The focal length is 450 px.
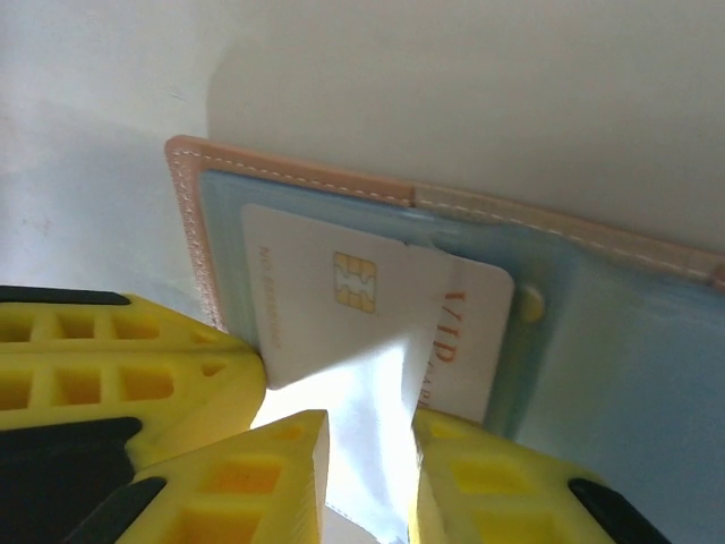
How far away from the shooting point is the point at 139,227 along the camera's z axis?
130 millimetres

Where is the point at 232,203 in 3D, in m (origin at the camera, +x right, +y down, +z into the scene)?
(-0.027, -0.015, 0.094)

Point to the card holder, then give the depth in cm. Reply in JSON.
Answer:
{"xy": [284, 171], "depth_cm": 8.9}

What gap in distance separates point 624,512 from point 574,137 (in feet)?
0.16

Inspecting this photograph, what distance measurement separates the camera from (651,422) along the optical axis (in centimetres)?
7.0

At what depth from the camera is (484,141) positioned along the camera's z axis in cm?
6.8

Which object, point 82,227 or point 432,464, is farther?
point 82,227

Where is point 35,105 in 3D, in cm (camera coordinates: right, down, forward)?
(-9.6, -4.9, 13.0)

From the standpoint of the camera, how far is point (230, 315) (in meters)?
0.11

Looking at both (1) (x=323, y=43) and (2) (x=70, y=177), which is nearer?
(1) (x=323, y=43)

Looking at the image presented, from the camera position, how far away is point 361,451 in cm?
10.8

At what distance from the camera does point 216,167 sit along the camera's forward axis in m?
0.10

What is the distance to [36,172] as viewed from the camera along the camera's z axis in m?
0.15

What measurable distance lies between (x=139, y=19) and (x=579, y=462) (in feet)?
0.41

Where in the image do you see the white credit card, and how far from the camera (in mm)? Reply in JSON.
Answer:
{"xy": [306, 295], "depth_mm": 95}

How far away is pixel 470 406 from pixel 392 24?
68 mm

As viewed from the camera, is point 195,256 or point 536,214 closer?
point 536,214

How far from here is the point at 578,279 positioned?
0.07m

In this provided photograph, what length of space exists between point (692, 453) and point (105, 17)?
142 mm
